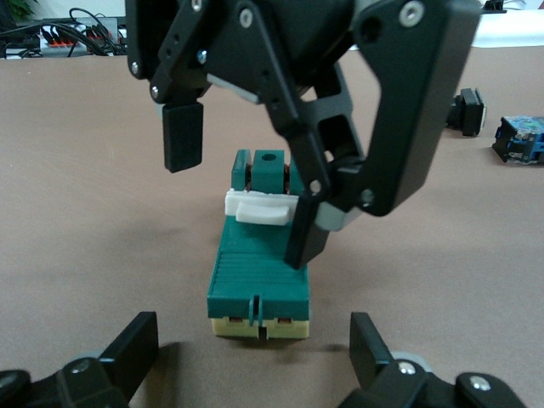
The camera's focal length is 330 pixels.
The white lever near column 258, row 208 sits 63 mm from the gripper's fingertips.
